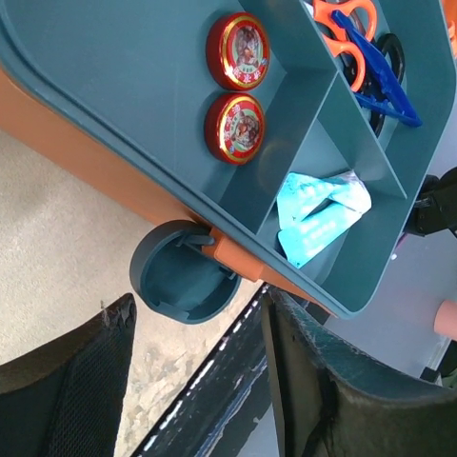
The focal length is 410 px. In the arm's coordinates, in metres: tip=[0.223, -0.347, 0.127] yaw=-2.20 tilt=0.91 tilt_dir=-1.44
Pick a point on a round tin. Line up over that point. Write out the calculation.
Round tin: at (238, 49)
Going straight down, the gripper lands at: (188, 292)
Offset right in the picture ≈ 0.017 m
Offset up in the picture ≈ 0.087 m
Picture right, in the arm's axes = (cos(yaw), sin(yaw)) = (cos(-2.20), sin(-2.20)) = (-0.589, -0.808)
Picture up, in the arm's axes = (-sin(yaw), cos(yaw)) = (0.808, -0.589)
Move = offset right × picture right + offset up × picture up = 0.017 × (-0.589, -0.808) + 0.087 × (0.808, -0.589) = (0.060, -0.065) m
New position = tip + move = (0.223, -0.347) + (0.060, -0.065) = (0.283, -0.412) m
Distance to move = √(0.060² + (-0.065)²) = 0.088 m
Already lined up (within 0.02 m)? 0.088 ≥ 0.02, so no
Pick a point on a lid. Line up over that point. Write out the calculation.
Lid: at (185, 286)
Going straight down, the gripper lands at: (188, 292)
Offset right in the picture ≈ -0.001 m
Offset up in the picture ≈ 0.003 m
Picture right, in the arm's axes = (cos(yaw), sin(yaw)) = (cos(-2.20), sin(-2.20)) = (-0.589, -0.808)
Picture up, in the arm's axes = (-sin(yaw), cos(yaw)) = (0.808, -0.589)
Move = offset right × picture right + offset up × picture up = -0.001 × (-0.589, -0.808) + 0.003 × (0.808, -0.589) = (0.003, -0.001) m
New position = tip + move = (0.223, -0.347) + (0.003, -0.001) = (0.226, -0.348) m
Distance to move = √(0.003² + (-0.001)²) = 0.003 m
Already lined up (within 0.02 m)? 0.003 < 0.02, so yes
